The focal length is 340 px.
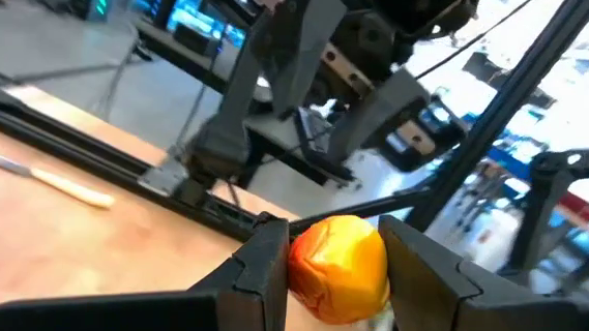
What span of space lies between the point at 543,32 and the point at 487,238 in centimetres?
380.1

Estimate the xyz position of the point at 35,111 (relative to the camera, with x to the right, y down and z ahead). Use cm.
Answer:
(-44.1, -9.3, 58.0)

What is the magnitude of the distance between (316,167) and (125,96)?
8.290 ft

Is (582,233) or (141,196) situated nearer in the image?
(141,196)

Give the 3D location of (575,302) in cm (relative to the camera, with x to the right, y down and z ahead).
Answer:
(3.2, 1.6, 3.7)

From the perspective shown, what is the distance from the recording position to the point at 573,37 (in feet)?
1.46

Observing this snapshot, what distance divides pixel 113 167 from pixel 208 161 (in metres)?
0.17

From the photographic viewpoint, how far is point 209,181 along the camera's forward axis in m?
0.57

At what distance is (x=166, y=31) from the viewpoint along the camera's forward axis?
1.02 m

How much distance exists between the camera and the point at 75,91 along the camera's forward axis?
2589 mm

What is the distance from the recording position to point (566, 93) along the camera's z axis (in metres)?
3.89

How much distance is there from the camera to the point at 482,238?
3.69 metres

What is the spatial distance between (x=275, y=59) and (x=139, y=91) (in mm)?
3277

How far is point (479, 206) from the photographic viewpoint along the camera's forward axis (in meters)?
3.99

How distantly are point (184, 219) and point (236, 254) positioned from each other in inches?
20.20

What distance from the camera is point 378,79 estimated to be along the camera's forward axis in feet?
0.70

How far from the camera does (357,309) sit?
82 mm

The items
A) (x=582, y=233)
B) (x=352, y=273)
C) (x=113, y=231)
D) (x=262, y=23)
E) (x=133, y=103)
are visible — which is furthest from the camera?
(x=582, y=233)

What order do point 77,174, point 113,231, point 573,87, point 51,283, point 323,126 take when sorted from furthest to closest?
point 573,87 > point 323,126 > point 77,174 > point 113,231 > point 51,283

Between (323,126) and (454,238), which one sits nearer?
(323,126)

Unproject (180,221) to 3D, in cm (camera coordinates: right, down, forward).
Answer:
(-18.4, 9.2, 54.8)

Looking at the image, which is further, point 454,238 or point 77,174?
point 454,238

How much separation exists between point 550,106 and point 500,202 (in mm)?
1369
